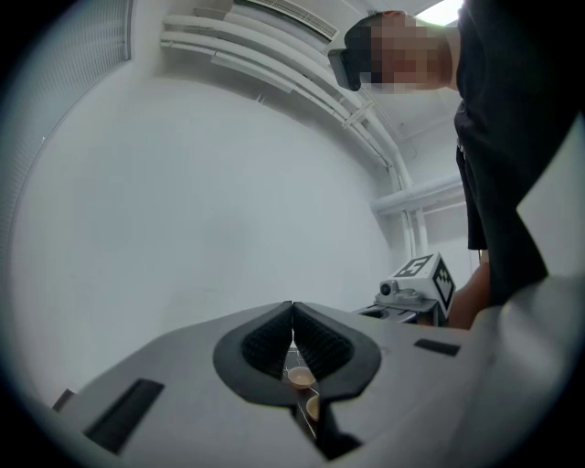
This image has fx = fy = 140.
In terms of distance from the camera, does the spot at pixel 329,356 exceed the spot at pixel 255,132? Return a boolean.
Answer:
False
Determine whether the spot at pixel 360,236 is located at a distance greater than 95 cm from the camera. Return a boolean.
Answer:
True
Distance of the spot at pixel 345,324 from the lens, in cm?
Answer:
~7.0 cm.
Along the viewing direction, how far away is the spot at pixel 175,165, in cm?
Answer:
~61.3 cm.
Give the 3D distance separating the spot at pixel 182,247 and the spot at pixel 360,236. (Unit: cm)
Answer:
~151.8 cm.
